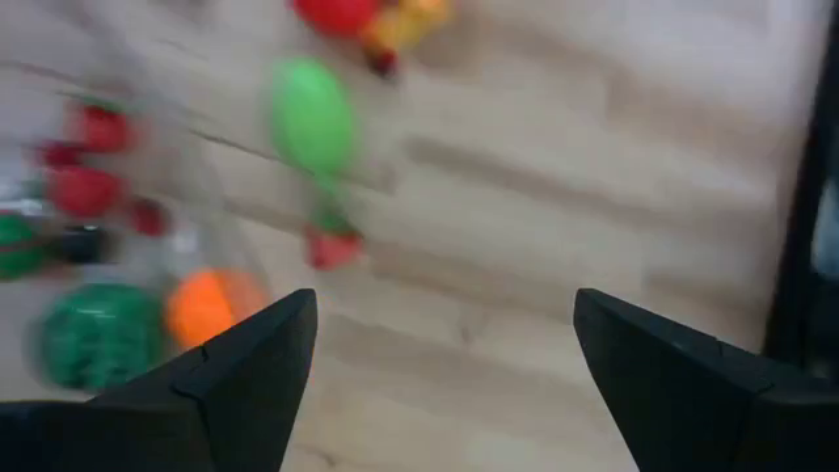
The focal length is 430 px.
**If a tracker's offset is estimated x minus true x (rightward positive), and it put the estimate on the green fruit at <312, 126> when the truth was the red fruit at <85, 190>, is the offset negative or positive?**
Positive

**Splitting the image down the middle and listing items per half, on which half's list, left or right, does the red fruit at <85, 190> appear?**
Left

